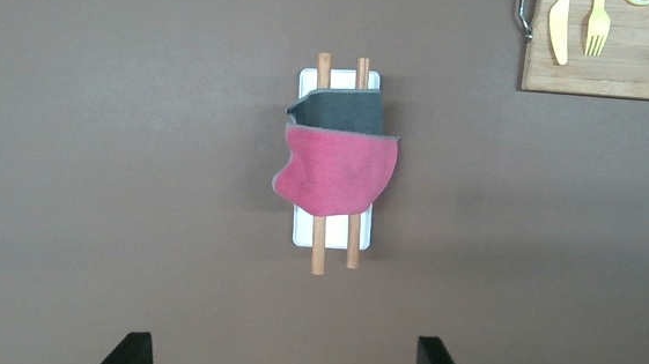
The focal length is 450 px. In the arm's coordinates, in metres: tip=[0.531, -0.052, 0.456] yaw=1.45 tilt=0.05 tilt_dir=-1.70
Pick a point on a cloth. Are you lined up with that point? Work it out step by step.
Cloth: at (335, 172)
Where the gripper would land: (318, 222)
Error right in the image ≈ 0.020 m
Error up in the image ≈ 0.054 m
Image right, in the arm's axes = (cos(yaw), sin(yaw)) = (cos(1.45), sin(1.45)) = (0.121, 0.993)
Image up, in the arm's axes = (-sin(yaw), cos(yaw)) = (-0.993, 0.121)
Move = error right * image right + error up * image up = 0.020 * (0.121, 0.993) + 0.054 * (-0.993, 0.121) = (-0.051, 0.026) m
Target = tip + move = (0.531, -0.052) + (-0.051, 0.026) = (0.480, -0.026) m
Length of the move = sqrt((-0.051)^2 + 0.026^2) = 0.057 m
Lined up (within 0.02 m)? 0.057 >= 0.02, so no
